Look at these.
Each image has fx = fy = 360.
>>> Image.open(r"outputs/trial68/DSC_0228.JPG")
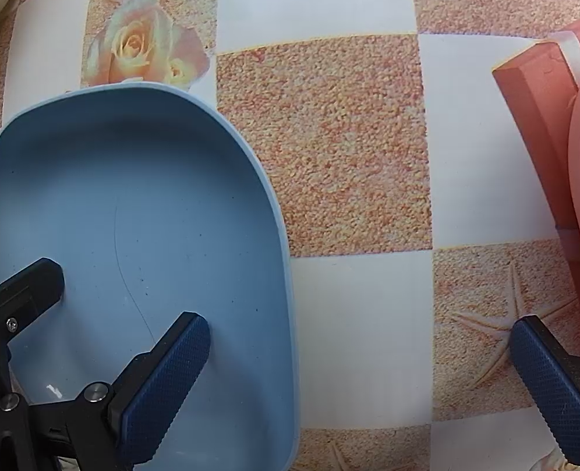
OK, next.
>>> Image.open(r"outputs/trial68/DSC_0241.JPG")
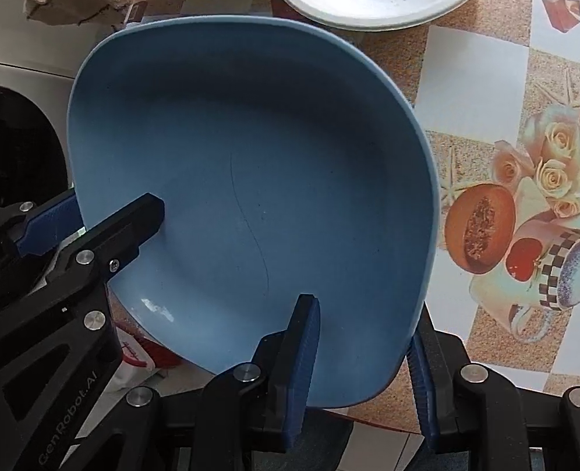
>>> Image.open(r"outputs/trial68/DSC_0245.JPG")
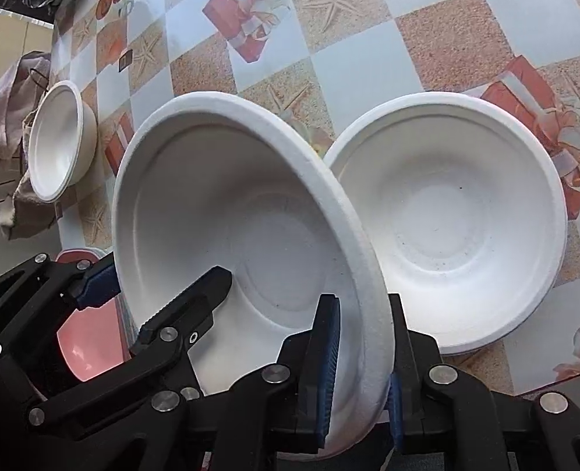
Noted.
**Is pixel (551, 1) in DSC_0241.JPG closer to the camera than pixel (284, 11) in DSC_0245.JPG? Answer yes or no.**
yes

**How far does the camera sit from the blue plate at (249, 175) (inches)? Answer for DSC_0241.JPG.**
4.8 inches

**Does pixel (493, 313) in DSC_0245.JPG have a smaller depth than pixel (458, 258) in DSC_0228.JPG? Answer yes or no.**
no

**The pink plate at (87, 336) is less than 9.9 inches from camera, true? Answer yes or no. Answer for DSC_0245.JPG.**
no

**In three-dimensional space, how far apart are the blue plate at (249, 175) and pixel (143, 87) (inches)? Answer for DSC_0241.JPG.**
2.0 inches

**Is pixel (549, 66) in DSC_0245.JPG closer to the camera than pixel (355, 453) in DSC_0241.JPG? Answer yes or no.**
yes

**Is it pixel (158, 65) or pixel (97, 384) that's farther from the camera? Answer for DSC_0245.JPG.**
pixel (158, 65)

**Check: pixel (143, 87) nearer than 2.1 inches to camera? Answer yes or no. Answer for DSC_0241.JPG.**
no

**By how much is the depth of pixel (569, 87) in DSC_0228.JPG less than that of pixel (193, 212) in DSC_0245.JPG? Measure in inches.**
2.1 inches

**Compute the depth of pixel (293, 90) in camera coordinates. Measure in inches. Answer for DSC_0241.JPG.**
3.9 inches

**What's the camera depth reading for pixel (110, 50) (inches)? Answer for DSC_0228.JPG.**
5.6 inches

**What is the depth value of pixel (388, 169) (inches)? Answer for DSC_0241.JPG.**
3.9 inches

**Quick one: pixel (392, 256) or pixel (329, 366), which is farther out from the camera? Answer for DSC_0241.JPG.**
pixel (329, 366)

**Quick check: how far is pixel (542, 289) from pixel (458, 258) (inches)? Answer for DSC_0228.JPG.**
1.6 inches

